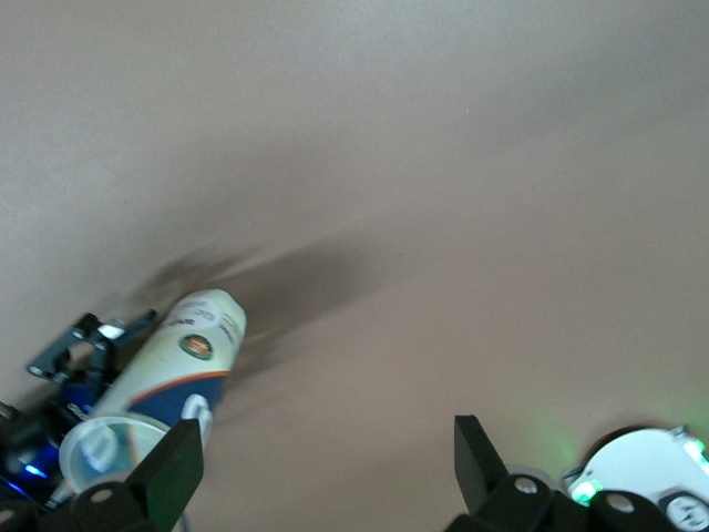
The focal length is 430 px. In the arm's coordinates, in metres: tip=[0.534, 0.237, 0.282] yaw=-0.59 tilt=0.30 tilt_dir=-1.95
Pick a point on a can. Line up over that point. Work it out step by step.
Can: pixel (188, 355)
Going straight down, the gripper lands at: (323, 213)
Error right in the picture: about -0.110 m
Error up in the picture: about -0.075 m
Picture right, in the arm's axes = (cos(yaw), sin(yaw)) = (cos(-0.59), sin(-0.59)) = (0.831, -0.556)
Picture up, in the arm's axes = (-sin(yaw), cos(yaw)) = (0.556, 0.831)
Move = error right * picture right + error up * picture up = -0.110 * (0.831, -0.556) + (-0.075) * (0.556, 0.831) = (-0.133, -0.001) m
Target = tip + move = (0.534, 0.237) + (-0.133, -0.001) = (0.401, 0.236) m
Length of the move = sqrt((-0.133)^2 + (-0.001)^2) = 0.133 m
Lined up before moving (within 0.02 m)? 0.133 >= 0.02, so no
